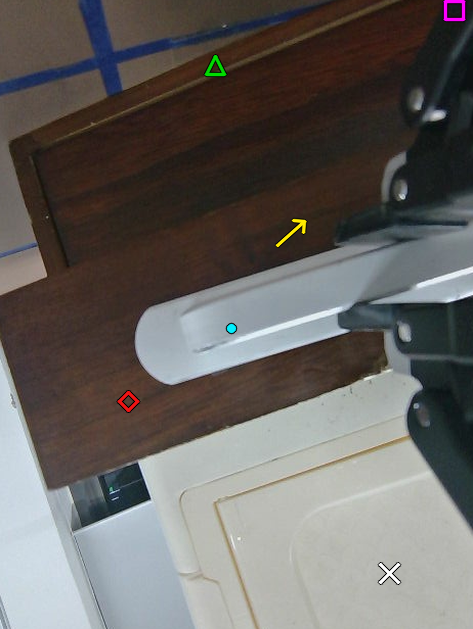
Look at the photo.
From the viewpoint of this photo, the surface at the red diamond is 18 cm away.
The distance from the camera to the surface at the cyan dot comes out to 15 cm.
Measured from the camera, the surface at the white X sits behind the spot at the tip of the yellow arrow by 8 cm.
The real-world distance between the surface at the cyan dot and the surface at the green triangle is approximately 20 cm.
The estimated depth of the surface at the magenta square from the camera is 9 cm.
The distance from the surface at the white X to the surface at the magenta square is 27 cm.
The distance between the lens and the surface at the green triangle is 28 cm.
